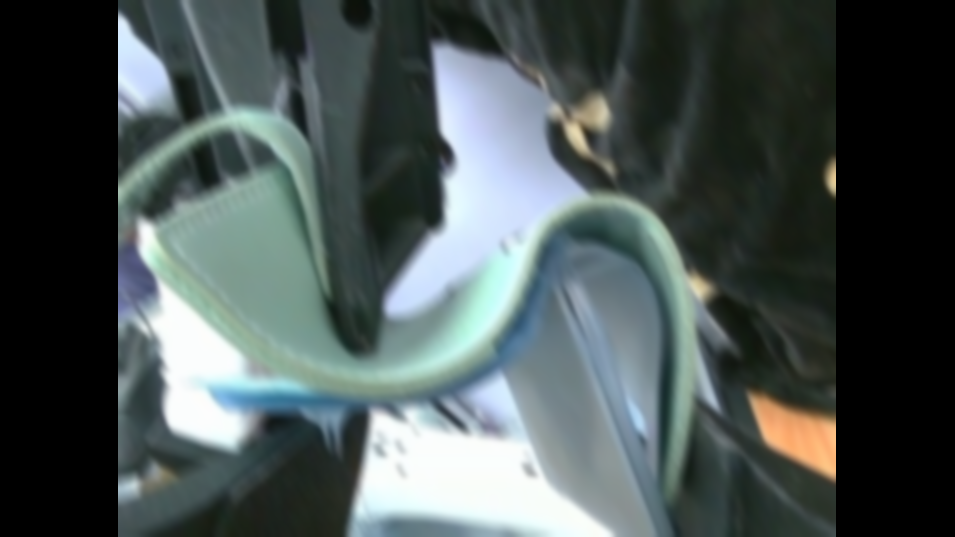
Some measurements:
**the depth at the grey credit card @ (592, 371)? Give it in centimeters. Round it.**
12cm

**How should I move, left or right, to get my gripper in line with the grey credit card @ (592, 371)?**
right

